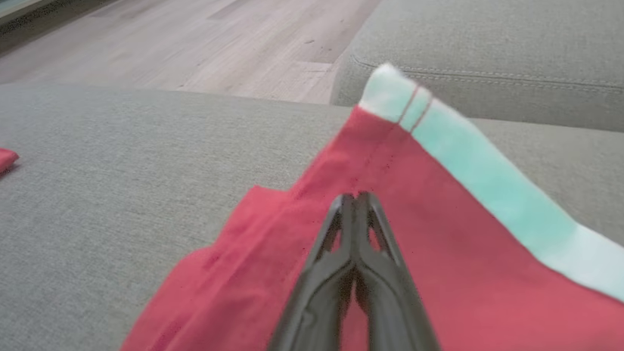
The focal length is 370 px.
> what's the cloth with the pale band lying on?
it's lying on a grey upholstered surface that looks like a sofa seat.
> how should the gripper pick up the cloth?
pinch a fold or an edge of it gently between the fingertips and lift slowly so it doesn't slip.
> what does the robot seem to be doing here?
it looks like it's handling a piece of cloth, maybe to pick it up or fold it.
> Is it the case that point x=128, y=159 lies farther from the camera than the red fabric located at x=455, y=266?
Yes.
